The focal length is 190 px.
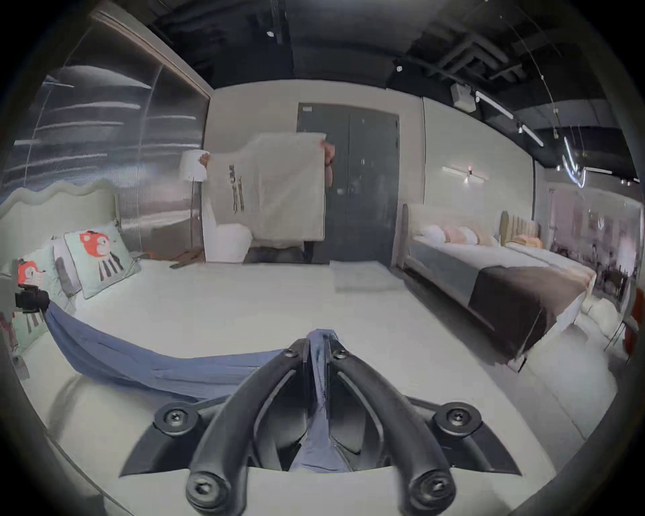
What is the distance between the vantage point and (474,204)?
8.156 feet

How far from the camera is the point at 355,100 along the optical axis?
6.713 feet

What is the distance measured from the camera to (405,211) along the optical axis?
2.433 meters

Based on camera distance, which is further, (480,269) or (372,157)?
(372,157)

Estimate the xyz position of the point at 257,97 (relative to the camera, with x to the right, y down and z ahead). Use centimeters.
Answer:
(-90.6, -225.7, 194.7)

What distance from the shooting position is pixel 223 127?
6.648ft

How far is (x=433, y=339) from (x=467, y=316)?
1310 mm

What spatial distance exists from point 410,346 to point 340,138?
254.9cm

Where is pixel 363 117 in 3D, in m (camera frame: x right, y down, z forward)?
(0.571, -1.949, 2.130)

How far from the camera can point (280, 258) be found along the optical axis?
121.3 centimetres

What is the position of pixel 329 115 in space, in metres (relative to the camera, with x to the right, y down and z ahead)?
(0.092, -1.933, 2.102)

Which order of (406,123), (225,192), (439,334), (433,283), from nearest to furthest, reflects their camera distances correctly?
1. (439,334)
2. (225,192)
3. (433,283)
4. (406,123)

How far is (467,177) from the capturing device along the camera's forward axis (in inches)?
93.10

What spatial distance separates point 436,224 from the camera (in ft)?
7.601

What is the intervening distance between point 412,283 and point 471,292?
36.52 inches

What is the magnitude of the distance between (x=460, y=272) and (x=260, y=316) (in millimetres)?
1617

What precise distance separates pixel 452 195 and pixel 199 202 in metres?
3.726

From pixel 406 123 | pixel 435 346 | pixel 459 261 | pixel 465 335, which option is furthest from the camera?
pixel 406 123

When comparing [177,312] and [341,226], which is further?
[341,226]

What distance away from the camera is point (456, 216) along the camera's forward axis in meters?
2.353

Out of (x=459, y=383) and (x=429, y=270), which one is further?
(x=429, y=270)

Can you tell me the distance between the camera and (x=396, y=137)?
87.53 inches

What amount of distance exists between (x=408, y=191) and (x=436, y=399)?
8.902 ft
